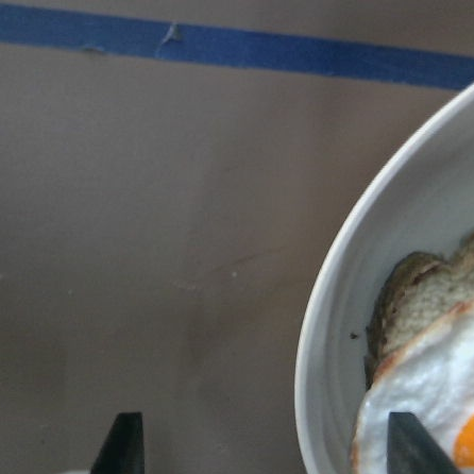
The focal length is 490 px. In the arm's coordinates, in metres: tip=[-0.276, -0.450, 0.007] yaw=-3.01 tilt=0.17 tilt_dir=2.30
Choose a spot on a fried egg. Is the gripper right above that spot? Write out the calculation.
Fried egg: pixel (434, 372)
Going straight down, the gripper lands at: (255, 410)
Gap right in the image ≈ 0.049 m
Gap up in the image ≈ 0.025 m
Image right, in the arm's axes = (cos(yaw), sin(yaw)) = (cos(-3.01), sin(-3.01)) = (-0.991, -0.131)
Image up, in the arm's axes = (-sin(yaw), cos(yaw)) = (0.131, -0.991)
Move = gap right · image right + gap up · image up = 0.049 · (-0.991, -0.131) + 0.025 · (0.131, -0.991) = (-0.045, -0.031) m
Goal = tip + move = (-0.276, -0.450) + (-0.045, -0.031) = (-0.321, -0.481) m
Distance to move = √((-0.045)² + (-0.031)²) = 0.055 m
Lined up (within 0.02 m)? 0.055 ≥ 0.02, so no
